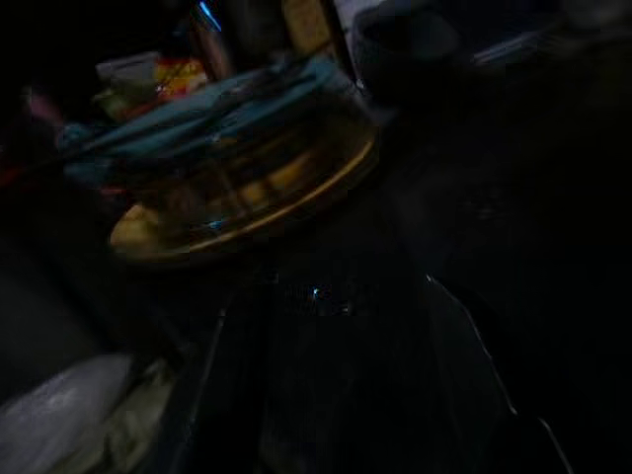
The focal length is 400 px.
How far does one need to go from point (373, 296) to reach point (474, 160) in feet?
0.397

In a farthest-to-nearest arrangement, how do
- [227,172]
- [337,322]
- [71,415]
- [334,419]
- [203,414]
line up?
[71,415] > [227,172] > [337,322] > [334,419] > [203,414]

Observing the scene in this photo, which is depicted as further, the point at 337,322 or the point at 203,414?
the point at 337,322

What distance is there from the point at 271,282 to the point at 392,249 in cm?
8.8

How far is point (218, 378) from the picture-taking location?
0.068 m

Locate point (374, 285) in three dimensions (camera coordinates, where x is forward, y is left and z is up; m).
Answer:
(0.165, -0.024, -0.024)

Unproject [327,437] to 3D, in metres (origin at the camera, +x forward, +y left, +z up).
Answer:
(0.110, -0.003, -0.058)

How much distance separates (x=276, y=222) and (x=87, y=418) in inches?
32.99

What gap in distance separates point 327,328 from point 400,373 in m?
0.037

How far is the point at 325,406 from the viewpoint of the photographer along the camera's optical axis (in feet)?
0.392

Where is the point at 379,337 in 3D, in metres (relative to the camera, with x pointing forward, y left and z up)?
(0.138, -0.021, -0.037)

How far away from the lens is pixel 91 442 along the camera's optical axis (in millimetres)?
768

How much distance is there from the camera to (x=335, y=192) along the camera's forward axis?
0.789 ft

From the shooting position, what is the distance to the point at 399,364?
0.124 meters

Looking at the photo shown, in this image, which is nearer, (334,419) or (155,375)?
(334,419)

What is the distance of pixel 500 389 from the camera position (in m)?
0.067

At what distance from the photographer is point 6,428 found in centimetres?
79.8

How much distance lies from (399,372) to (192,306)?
0.409 feet

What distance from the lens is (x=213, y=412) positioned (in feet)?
0.209

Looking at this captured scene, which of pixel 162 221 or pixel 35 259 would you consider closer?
pixel 162 221

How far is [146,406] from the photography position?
80.9 centimetres

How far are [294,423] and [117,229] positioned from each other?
242 mm

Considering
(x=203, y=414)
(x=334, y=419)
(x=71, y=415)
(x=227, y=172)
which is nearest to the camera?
(x=203, y=414)
